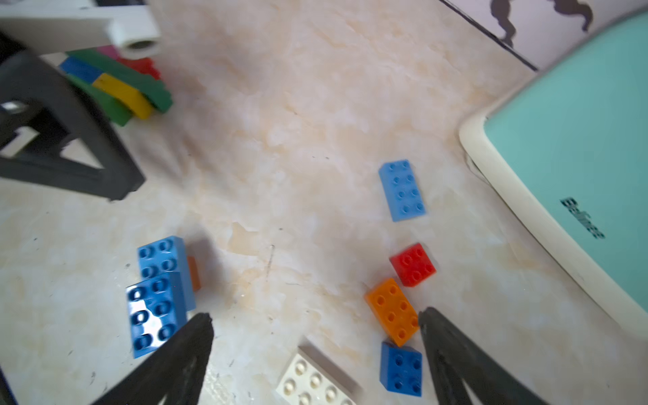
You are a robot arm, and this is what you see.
**Suppose the picture is drawn on a screen starting at its top row. Which shows up first, the white brick @ <314, 384> or the orange brick @ <393, 310>?**
the orange brick

**Suppose the gripper picks items starting from the bottom of the frame and working up. Which of the white brick @ <314, 384> or the orange brick @ <393, 310> does it pick second?**
the orange brick

**To pan the camera from the red brick @ <412, 264> toward the white brick @ <314, 384>, which way should it not turn, right or left?**
right

